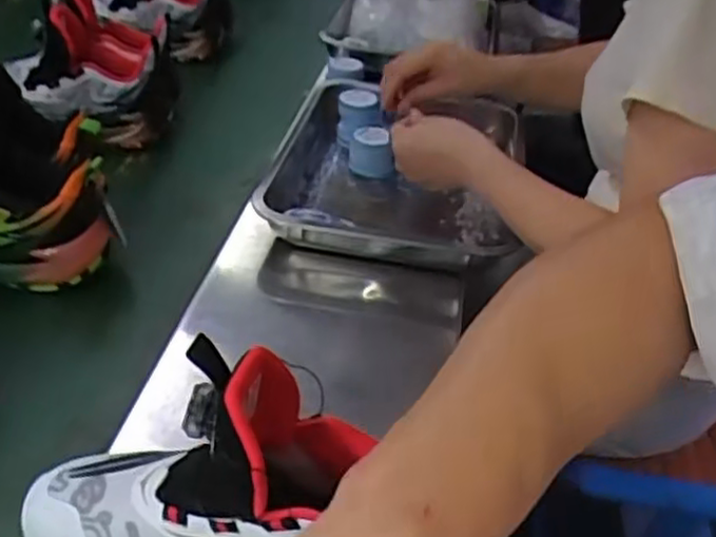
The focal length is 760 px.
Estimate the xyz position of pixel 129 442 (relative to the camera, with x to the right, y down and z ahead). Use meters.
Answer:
(-0.161, 0.123, 0.537)

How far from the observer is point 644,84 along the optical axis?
0.500 m

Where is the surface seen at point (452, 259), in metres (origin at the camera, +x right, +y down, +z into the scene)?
(0.087, -0.009, 0.688)

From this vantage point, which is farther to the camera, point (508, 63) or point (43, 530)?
point (508, 63)

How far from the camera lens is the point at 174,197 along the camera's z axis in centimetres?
87.6

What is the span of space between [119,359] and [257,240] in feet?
0.577

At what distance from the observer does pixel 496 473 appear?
0.278m

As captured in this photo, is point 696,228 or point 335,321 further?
point 335,321

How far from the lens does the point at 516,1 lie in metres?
2.441

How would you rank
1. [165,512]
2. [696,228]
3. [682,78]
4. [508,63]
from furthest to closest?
[508,63] → [682,78] → [165,512] → [696,228]

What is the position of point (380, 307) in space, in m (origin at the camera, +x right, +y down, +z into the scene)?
(0.021, 0.037, 0.711)

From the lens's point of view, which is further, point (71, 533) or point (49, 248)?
point (49, 248)

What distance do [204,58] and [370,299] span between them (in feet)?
2.137

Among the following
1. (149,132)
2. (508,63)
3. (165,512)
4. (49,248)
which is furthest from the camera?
(149,132)

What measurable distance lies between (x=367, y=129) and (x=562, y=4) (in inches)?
72.47

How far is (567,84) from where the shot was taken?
3.160 ft

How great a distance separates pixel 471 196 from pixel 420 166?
9.7 centimetres

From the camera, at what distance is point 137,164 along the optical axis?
901 millimetres

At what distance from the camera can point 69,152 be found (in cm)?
73.9

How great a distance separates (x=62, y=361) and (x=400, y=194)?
0.387m

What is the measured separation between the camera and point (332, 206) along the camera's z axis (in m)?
0.789

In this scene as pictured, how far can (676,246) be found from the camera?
340 mm

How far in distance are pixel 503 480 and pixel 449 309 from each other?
44.1 cm
